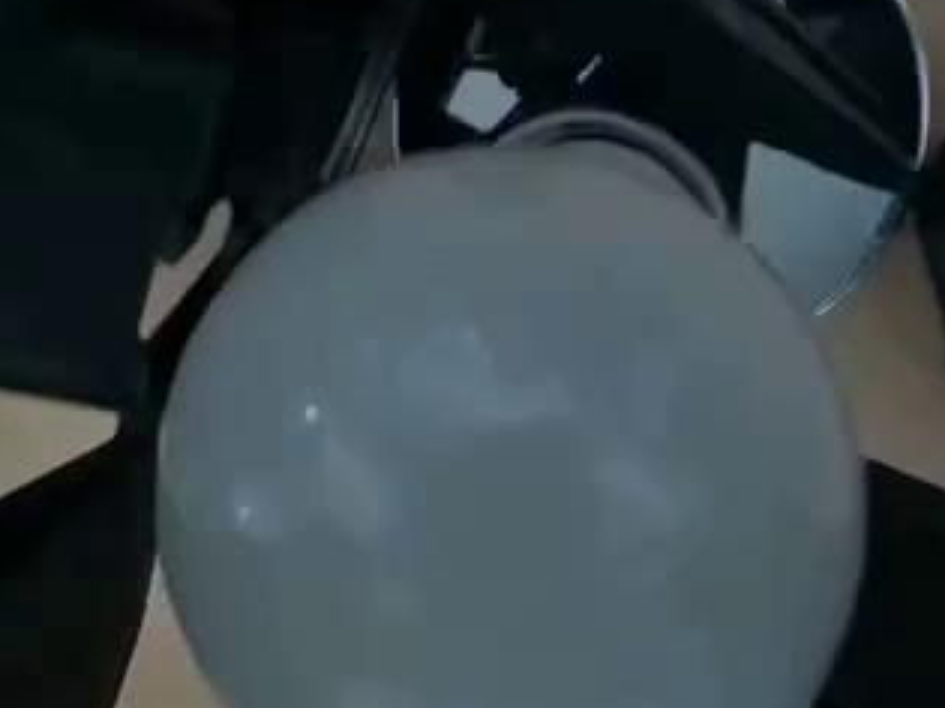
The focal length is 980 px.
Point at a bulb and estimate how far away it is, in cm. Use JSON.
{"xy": [514, 496], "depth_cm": 6.6}
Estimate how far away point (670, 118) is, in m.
0.157
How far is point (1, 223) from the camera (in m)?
0.103
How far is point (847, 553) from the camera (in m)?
0.074
